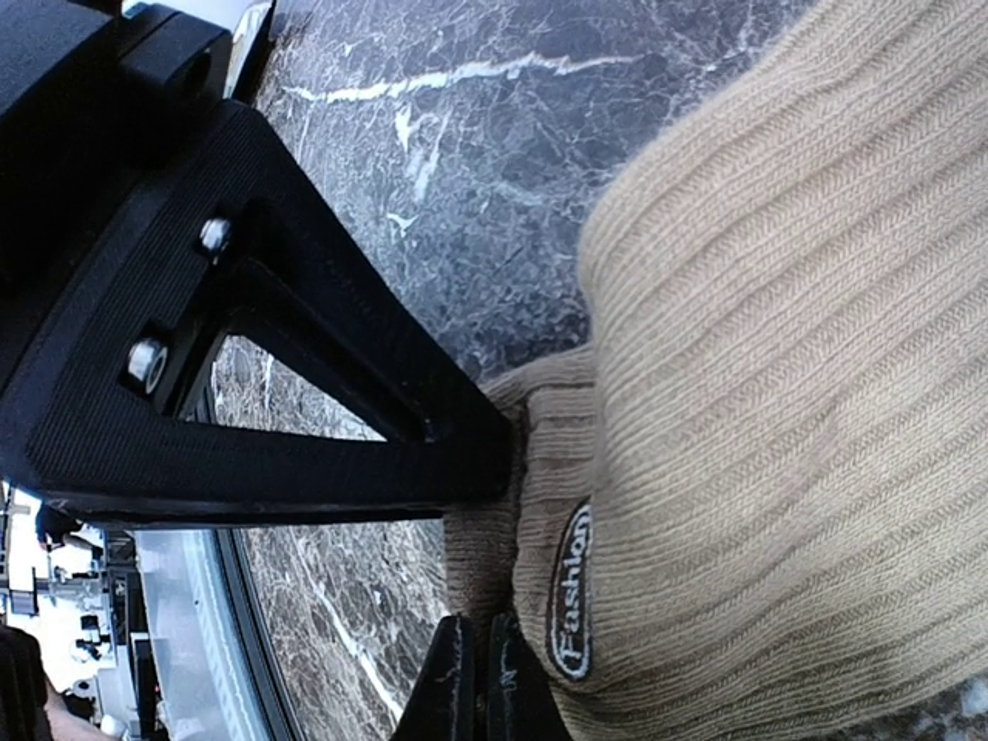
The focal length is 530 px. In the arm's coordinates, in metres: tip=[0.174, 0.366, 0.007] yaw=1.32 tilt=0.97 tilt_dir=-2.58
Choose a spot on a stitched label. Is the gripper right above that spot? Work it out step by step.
Stitched label: pixel (567, 624)
Spot straight below the gripper: (481, 639)
Gap right in the image ~ 0.021 m
Gap up in the image ~ 0.007 m
Image right, in the arm's axes = (cos(yaw), sin(yaw)) = (cos(1.32), sin(1.32)) = (0.248, 0.969)
Image up, in the arm's axes = (-sin(yaw), cos(yaw)) = (-0.969, 0.248)
Move = gap right * image right + gap up * image up = 0.021 * (0.248, 0.969) + 0.007 * (-0.969, 0.248) = (-0.002, 0.022) m
Goal = tip + move = (0.174, 0.366) + (-0.002, 0.022) = (0.172, 0.388) m
Length of the move = sqrt((-0.002)**2 + 0.022**2) = 0.022 m
Lined up (within 0.02 m)? 0.022 >= 0.02, so no
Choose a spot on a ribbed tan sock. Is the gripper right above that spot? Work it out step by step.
Ribbed tan sock: pixel (774, 454)
Spot straight below the gripper: (481, 639)
Gap right in the image ~ 0.055 m
Gap up in the image ~ 0.035 m
Image right, in the arm's axes = (cos(yaw), sin(yaw)) = (cos(1.32), sin(1.32)) = (0.248, 0.969)
Image up, in the arm's axes = (-sin(yaw), cos(yaw)) = (-0.969, 0.248)
Move = gap right * image right + gap up * image up = 0.055 * (0.248, 0.969) + 0.035 * (-0.969, 0.248) = (-0.020, 0.062) m
Goal = tip + move = (0.174, 0.366) + (-0.020, 0.062) = (0.154, 0.428) m
Length of the move = sqrt((-0.020)**2 + 0.062**2) = 0.065 m
Lined up (within 0.02 m)? 0.065 >= 0.02, so no
